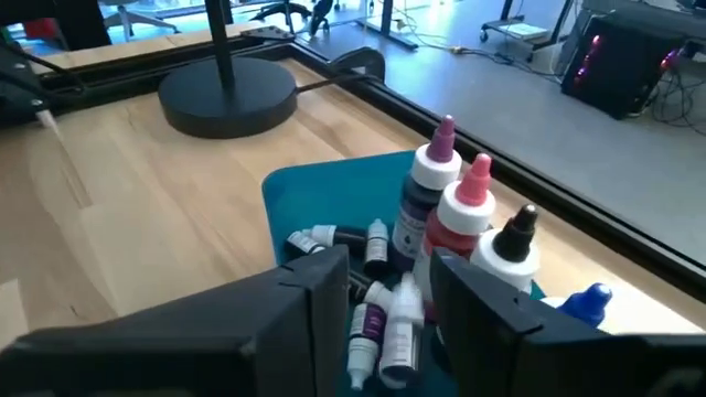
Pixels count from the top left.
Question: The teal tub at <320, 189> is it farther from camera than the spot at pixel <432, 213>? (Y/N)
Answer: Y

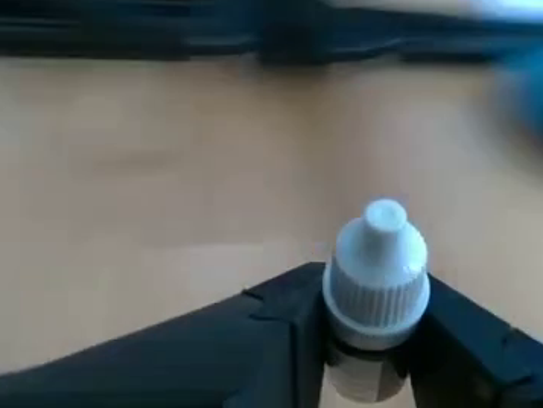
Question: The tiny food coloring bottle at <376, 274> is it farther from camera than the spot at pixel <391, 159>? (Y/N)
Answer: N

